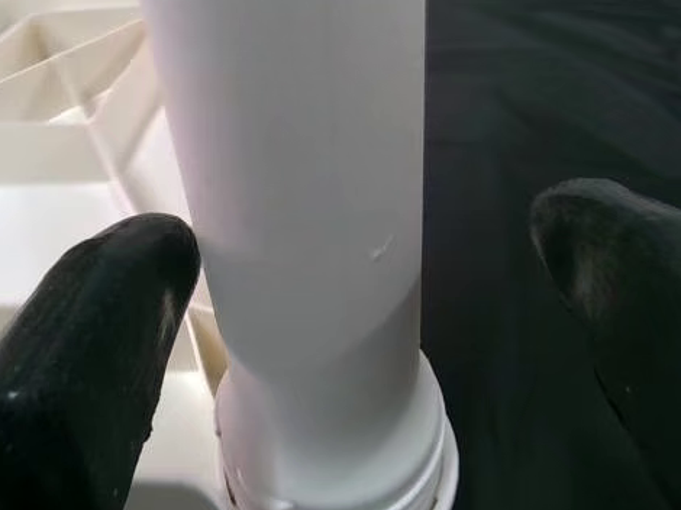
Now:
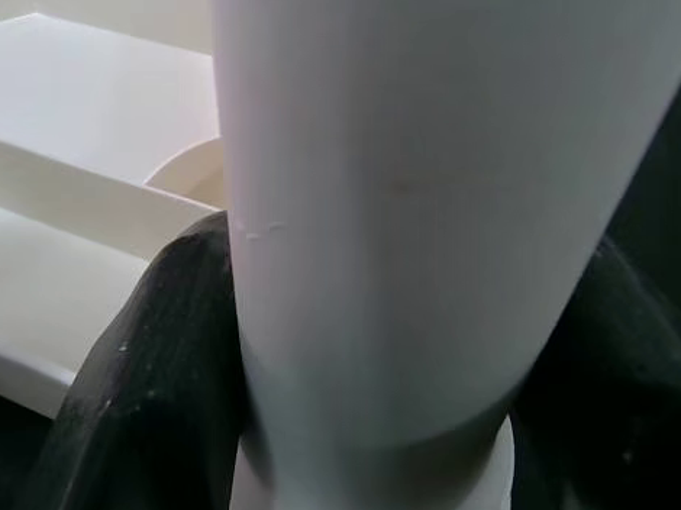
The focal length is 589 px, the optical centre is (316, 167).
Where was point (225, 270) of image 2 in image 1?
on the gripper
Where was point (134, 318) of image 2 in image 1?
on the gripper
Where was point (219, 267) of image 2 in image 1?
on the gripper
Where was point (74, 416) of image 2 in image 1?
on the gripper
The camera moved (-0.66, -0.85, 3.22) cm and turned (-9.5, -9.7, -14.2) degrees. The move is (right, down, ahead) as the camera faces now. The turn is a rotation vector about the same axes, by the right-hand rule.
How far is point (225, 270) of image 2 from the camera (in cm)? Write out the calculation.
Same point in image 1: it moves with the camera, so can't triangulate
Estimated depth ≈ 6.6 cm
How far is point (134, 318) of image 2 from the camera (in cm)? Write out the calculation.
Same point in image 1: it moves with the camera, so can't triangulate
Estimated depth ≈ 6.2 cm
